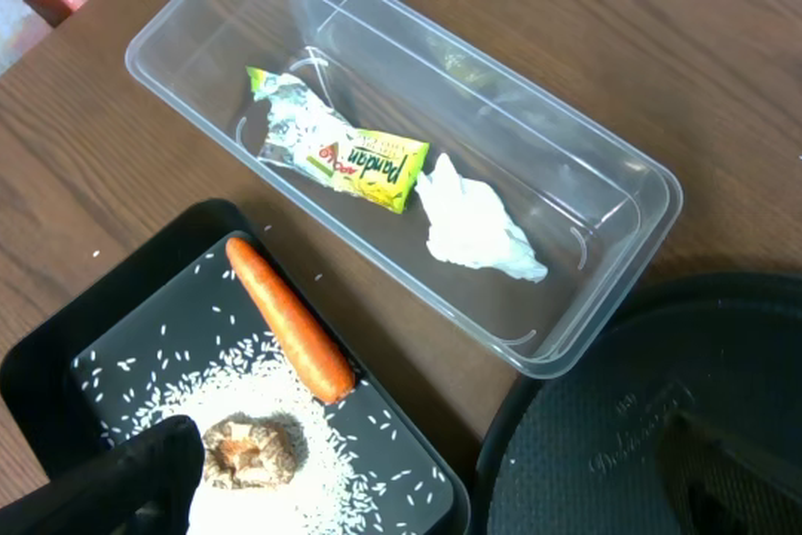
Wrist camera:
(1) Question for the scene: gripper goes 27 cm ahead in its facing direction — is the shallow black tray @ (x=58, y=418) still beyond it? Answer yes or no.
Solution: no
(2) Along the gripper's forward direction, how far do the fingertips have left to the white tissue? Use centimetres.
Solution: 22.0 cm
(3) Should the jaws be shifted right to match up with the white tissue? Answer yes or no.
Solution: yes
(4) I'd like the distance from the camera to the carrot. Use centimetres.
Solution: 31.1 cm
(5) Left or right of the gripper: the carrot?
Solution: left
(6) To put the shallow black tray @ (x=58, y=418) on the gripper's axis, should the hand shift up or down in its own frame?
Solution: down
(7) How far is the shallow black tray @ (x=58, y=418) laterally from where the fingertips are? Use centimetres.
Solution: 25.1 cm to the left
